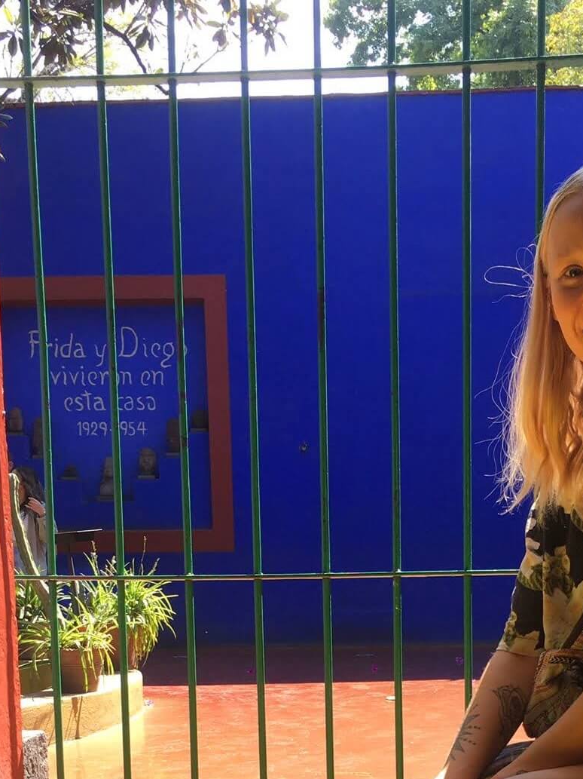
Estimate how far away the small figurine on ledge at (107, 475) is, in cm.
796.9
